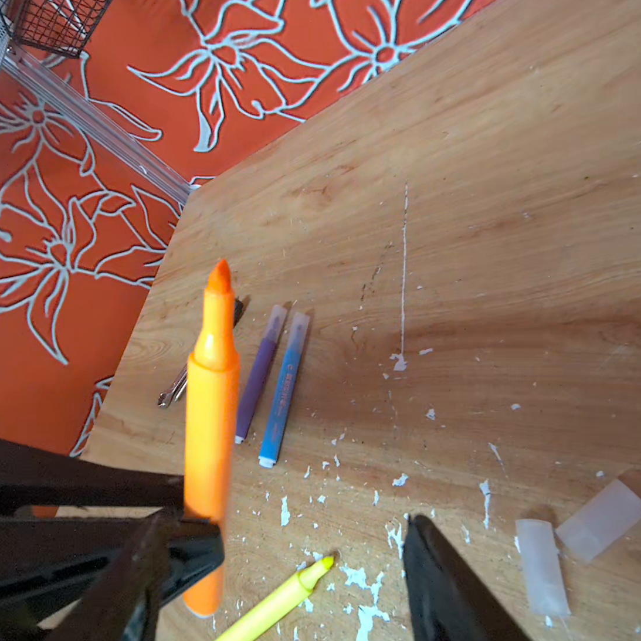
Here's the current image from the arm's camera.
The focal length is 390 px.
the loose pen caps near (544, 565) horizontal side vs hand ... right
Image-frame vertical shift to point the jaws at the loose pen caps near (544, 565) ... down
